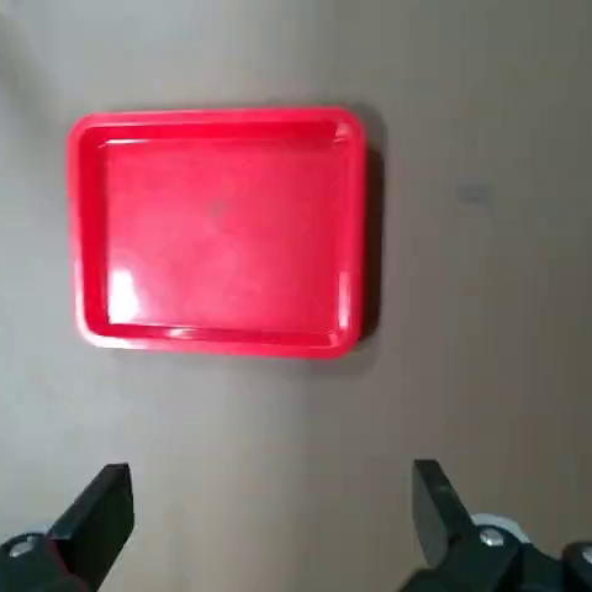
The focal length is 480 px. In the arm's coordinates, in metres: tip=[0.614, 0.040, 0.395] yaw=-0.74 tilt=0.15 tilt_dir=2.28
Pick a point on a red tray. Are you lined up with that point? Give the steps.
Red tray: at (221, 227)
Going straight down, the gripper lands at: (345, 315)
Offset right in the picture ≈ -0.143 m
Offset up in the picture ≈ 0.097 m
Picture right, in the arm's axes = (cos(yaw), sin(yaw)) = (cos(-0.74), sin(-0.74)) = (0.738, -0.674)
Picture up, in the arm's axes = (-sin(yaw), cos(yaw)) = (0.674, 0.738)
Move = offset right × picture right + offset up × picture up = -0.143 × (0.738, -0.674) + 0.097 × (0.674, 0.738) = (-0.040, 0.168) m
Goal = tip + move = (0.614, 0.040) + (-0.040, 0.168) = (0.574, 0.208) m
Distance to move = √((-0.040)² + 0.168²) = 0.173 m
Lined up (within 0.02 m)? 0.173 ≥ 0.02, so no
